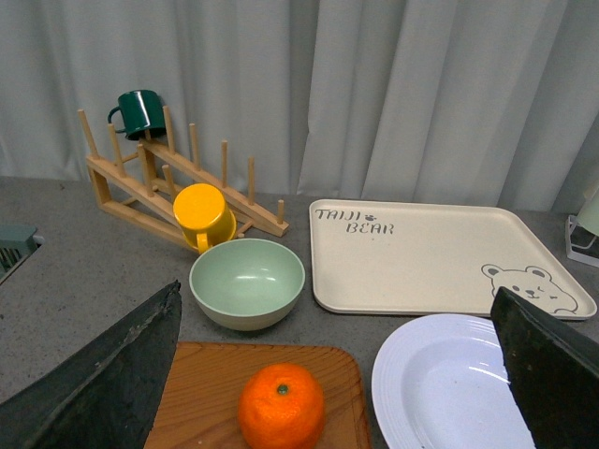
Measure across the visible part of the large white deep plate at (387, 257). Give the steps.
Physical span: about 39.7 cm
Edges: (311, 255), (559, 262)
Span in pixels = sqrt((559 - 311)^2 + (262 - 255)^2) = 248 px
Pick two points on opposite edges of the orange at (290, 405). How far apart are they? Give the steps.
Physical span: about 7.0 cm
Edges: (239, 405), (324, 405)
Span in pixels = 324 - 239 = 85 px
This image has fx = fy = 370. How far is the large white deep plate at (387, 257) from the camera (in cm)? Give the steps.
Distance = focal length * physical span / span in pixels = 370 * 39.7 / 248 = 59.2 cm
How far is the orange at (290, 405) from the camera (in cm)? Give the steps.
Distance = focal length * physical span / span in pixels = 370 * 7.0 / 85 = 30.5 cm
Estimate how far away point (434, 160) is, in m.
0.691
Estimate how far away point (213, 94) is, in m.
0.639
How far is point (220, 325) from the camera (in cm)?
45.5
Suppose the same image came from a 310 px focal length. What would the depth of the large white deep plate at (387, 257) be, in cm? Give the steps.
Distance = focal length * physical span / span in pixels = 310 * 39.7 / 248 = 49.6 cm
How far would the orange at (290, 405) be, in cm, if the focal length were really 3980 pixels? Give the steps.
Distance = focal length * physical span / span in pixels = 3980 * 7.0 / 85 = 327.8 cm
